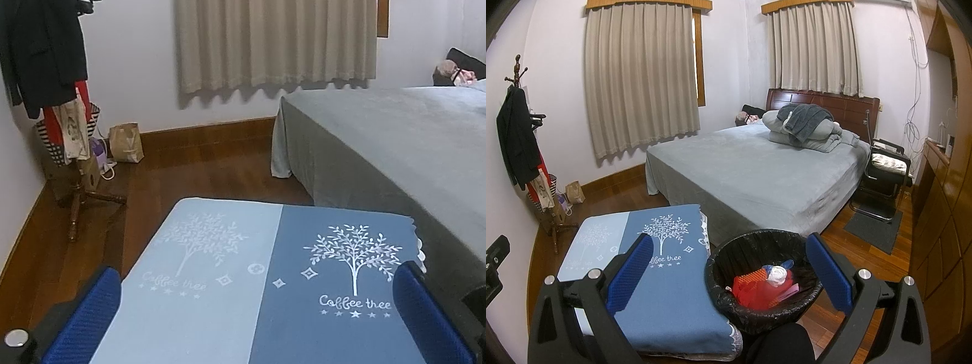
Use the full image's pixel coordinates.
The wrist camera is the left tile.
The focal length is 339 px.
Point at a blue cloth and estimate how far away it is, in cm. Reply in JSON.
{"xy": [257, 322], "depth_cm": 52.8}
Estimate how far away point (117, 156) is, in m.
2.272
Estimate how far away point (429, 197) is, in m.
0.964
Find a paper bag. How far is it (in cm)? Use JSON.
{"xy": [126, 143], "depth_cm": 224.1}
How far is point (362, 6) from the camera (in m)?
2.310
